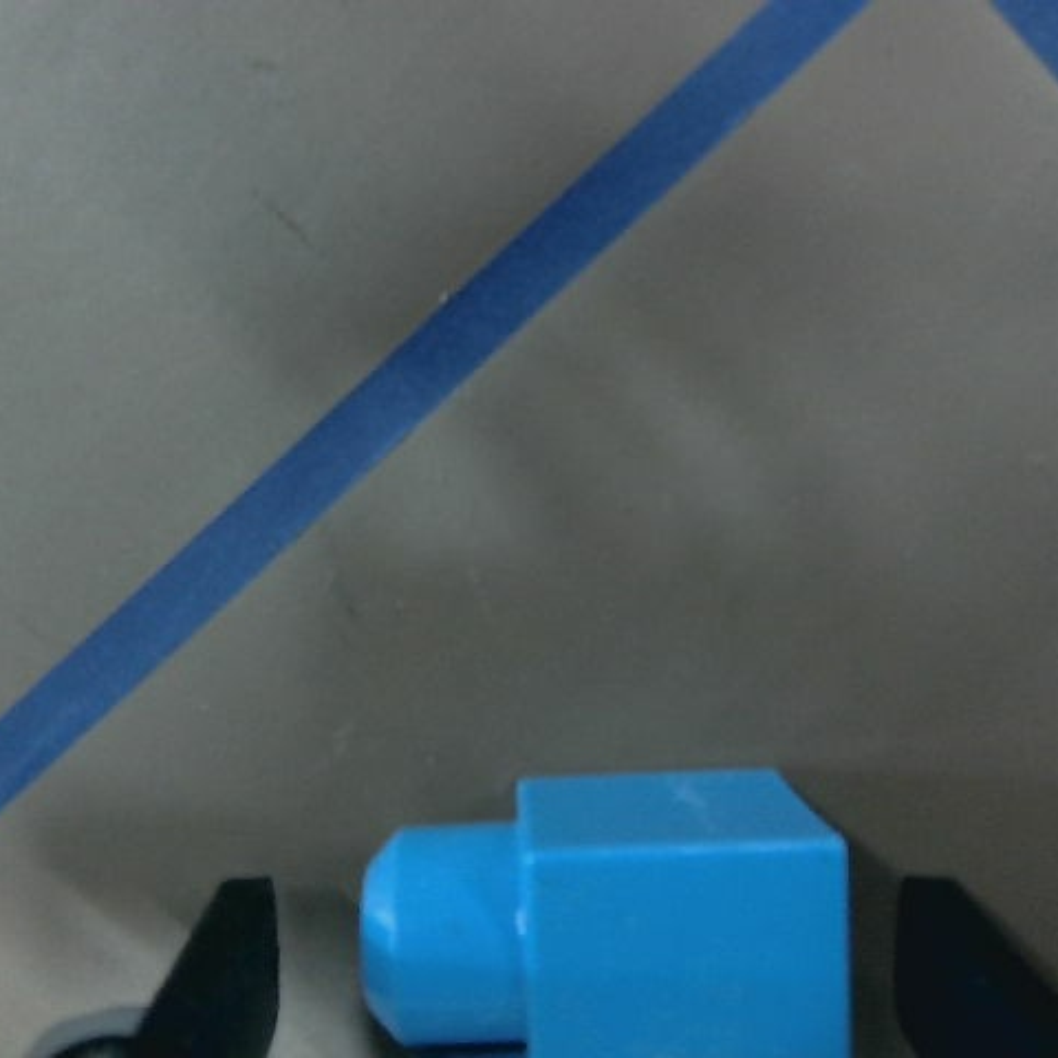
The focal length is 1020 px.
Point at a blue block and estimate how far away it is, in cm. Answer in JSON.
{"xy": [653, 915], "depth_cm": 11.7}
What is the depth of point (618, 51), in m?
0.144
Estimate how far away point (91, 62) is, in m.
0.142
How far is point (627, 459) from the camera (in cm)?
14.6
